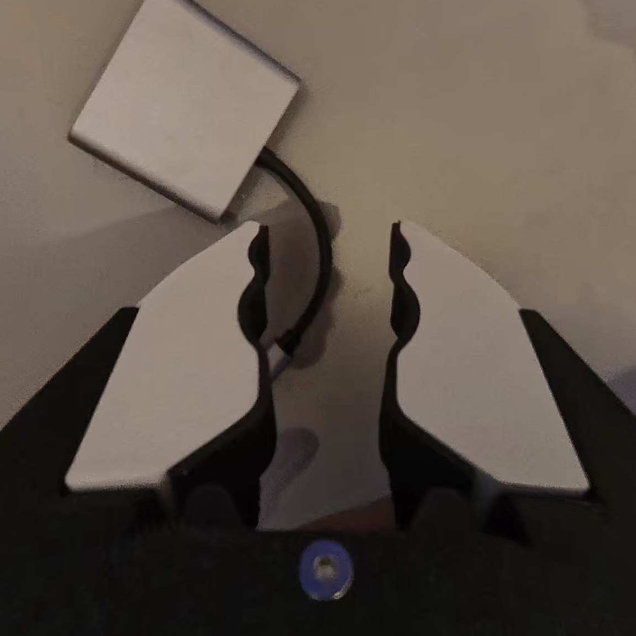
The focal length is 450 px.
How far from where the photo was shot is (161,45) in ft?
0.429

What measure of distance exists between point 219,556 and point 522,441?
45 millimetres

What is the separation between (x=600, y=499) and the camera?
6.3 cm

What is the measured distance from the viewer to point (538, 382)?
7.8 cm

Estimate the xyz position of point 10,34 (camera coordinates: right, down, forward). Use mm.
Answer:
(-94, -87, 129)

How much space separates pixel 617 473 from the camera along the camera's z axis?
0.065 meters

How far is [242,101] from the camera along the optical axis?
0.464 feet

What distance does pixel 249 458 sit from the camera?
0.249ft

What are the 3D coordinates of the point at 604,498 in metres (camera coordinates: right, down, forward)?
(0.038, 0.024, 0.063)

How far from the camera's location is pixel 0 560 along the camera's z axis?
0.192 feet

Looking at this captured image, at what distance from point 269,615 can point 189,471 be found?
23 millimetres

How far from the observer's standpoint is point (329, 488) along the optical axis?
0.206 metres

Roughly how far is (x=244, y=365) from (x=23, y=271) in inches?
4.46

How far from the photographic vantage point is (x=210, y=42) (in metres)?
0.133

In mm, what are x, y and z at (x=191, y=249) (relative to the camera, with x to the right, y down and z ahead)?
(-46, -26, 161)
